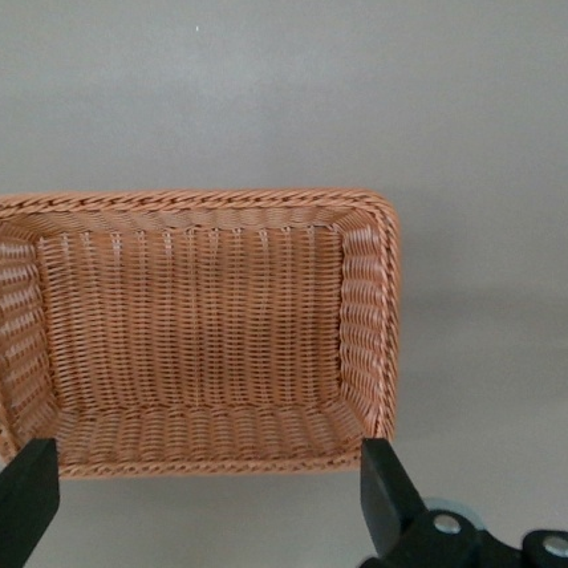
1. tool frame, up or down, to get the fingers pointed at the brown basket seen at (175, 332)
down
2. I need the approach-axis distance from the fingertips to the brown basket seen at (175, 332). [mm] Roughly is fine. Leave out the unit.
312
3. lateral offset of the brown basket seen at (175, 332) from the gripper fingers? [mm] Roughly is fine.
53 left
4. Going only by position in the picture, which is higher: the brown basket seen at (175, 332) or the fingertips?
the brown basket seen at (175, 332)
